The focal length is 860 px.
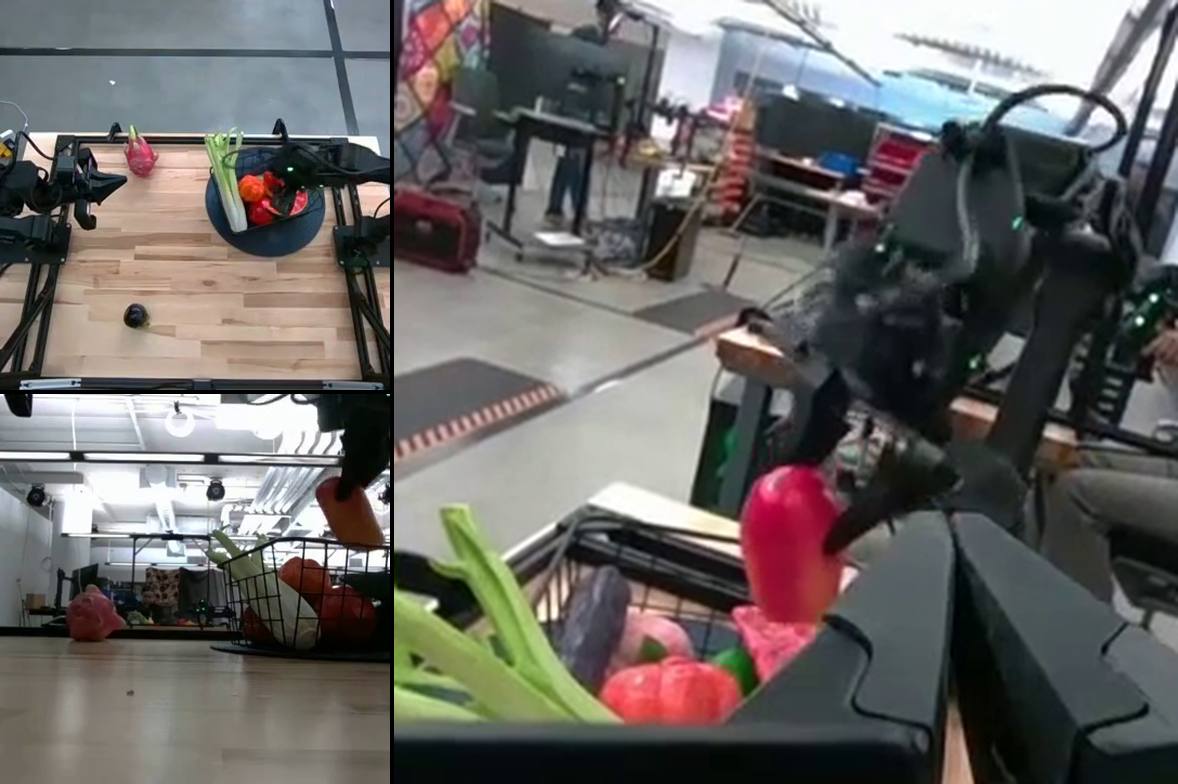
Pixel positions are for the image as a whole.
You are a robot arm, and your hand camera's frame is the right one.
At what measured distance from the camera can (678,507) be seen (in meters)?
0.964

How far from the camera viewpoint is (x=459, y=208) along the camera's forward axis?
5.170 meters

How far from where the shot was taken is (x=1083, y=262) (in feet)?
1.563

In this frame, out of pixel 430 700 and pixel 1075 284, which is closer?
pixel 430 700

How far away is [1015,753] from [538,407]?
364.3cm

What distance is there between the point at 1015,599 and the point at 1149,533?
7.188ft

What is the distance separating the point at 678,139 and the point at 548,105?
0.816m

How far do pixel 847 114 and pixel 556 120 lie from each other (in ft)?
5.959

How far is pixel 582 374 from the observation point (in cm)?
405.0

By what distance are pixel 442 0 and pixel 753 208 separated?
7.039 ft

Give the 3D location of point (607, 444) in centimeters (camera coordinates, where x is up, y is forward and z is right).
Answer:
(-19.8, 337.6, -66.8)

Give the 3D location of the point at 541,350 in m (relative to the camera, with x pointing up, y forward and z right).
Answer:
(0.195, 4.254, -1.149)

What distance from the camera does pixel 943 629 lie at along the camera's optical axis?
0.240 ft

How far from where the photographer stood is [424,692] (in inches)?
15.34

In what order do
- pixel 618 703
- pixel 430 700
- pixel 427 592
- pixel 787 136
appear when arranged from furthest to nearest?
pixel 787 136 → pixel 427 592 → pixel 618 703 → pixel 430 700

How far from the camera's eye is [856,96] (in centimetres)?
546.9

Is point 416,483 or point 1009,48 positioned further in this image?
point 1009,48

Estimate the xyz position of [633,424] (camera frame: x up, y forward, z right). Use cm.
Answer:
(-13.6, 361.4, -60.9)

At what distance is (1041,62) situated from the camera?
495.3 centimetres

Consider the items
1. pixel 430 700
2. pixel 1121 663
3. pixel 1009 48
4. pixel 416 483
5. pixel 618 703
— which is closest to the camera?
pixel 1121 663

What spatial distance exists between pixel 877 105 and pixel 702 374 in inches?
87.21

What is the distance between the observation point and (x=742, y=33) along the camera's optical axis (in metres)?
5.527

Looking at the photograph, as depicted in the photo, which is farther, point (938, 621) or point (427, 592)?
point (427, 592)
